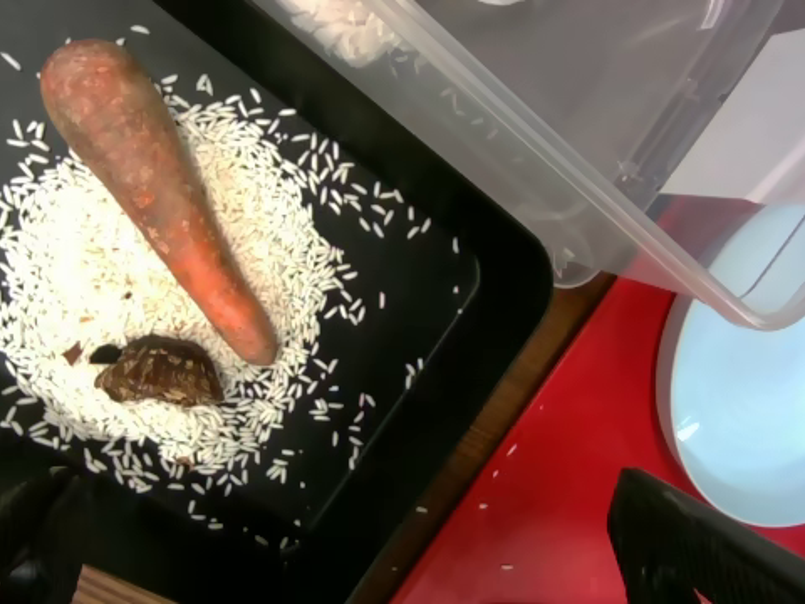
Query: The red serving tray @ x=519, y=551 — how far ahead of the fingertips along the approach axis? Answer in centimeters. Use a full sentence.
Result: Only counting the approach direction, the red serving tray @ x=519, y=551 is forward of the fingertip plane by 12 centimeters.
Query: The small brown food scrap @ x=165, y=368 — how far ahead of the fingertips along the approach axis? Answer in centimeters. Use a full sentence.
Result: Only counting the approach direction, the small brown food scrap @ x=165, y=368 is forward of the fingertip plane by 10 centimeters.
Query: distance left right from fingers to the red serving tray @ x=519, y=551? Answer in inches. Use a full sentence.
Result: The side-to-side move that centers the gripper on the red serving tray @ x=519, y=551 is 3 inches right.
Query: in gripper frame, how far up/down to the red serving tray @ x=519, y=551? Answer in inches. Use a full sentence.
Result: In the end effector's frame, the vertical correction needed to align with the red serving tray @ x=519, y=551 is 6 inches down.
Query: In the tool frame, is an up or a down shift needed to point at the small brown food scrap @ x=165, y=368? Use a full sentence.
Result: For pointing at the small brown food scrap @ x=165, y=368, the required vertical shift in the end effector's frame is down.
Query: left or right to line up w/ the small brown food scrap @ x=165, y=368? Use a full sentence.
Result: To reach the small brown food scrap @ x=165, y=368, the hand has to go left.
